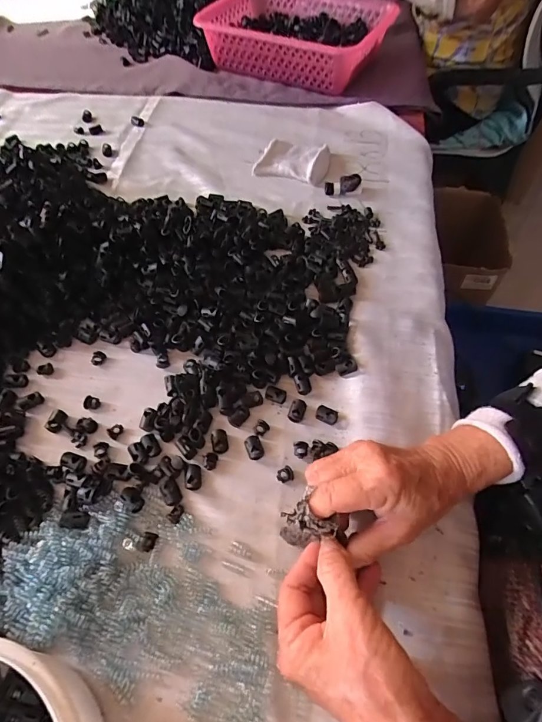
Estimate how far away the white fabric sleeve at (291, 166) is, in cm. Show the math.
Endpoints: (259, 158), (328, 170)
Physical size ≈ 9.6 cm
Apparent size = √((328 - 259)² + (170 - 158)²) = 70 px
Focal length ≈ 400 px
Distance from the camera = focal length × physical size / apparent size = 400 × 9.6 / 70 = 54.9 cm
